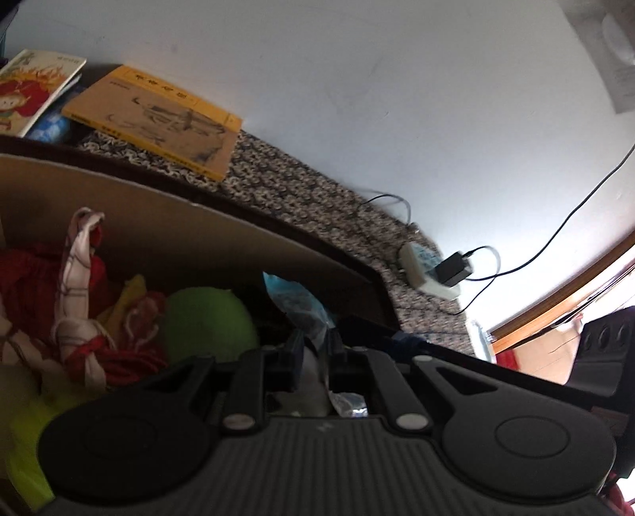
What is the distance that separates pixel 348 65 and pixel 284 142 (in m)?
0.183

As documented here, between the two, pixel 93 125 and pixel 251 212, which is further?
pixel 93 125

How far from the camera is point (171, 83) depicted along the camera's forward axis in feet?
1.225

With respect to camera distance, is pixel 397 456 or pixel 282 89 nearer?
pixel 397 456

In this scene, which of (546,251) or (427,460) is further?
(546,251)

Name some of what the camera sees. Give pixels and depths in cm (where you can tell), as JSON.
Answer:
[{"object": "striped cloth toy", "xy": [75, 278], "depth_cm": 9.8}, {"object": "crinkly clear-and-blue bag", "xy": [296, 302]}]

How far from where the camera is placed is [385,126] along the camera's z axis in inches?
19.92

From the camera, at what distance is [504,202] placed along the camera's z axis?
2.261ft

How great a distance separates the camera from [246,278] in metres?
0.225

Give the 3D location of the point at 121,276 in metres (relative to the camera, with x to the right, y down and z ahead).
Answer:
(-0.154, 0.010, 0.183)

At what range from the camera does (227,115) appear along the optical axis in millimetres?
431

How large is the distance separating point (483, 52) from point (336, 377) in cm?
58.9

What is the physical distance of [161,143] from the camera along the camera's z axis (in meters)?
0.303

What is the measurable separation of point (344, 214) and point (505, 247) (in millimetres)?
646

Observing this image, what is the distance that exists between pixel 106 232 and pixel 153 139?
0.211 meters

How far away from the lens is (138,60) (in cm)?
32.1

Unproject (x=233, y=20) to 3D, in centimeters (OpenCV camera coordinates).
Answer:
(-14.1, -36.9, 31.8)

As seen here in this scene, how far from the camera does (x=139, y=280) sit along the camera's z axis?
0.611ft
